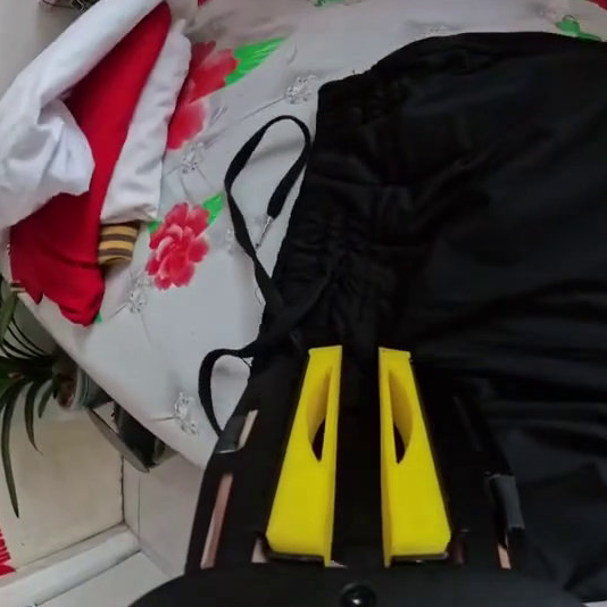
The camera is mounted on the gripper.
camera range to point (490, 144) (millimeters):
151
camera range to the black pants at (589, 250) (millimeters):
121
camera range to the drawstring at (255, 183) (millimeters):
242
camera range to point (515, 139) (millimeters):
145
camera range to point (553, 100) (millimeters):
137
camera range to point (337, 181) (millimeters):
200
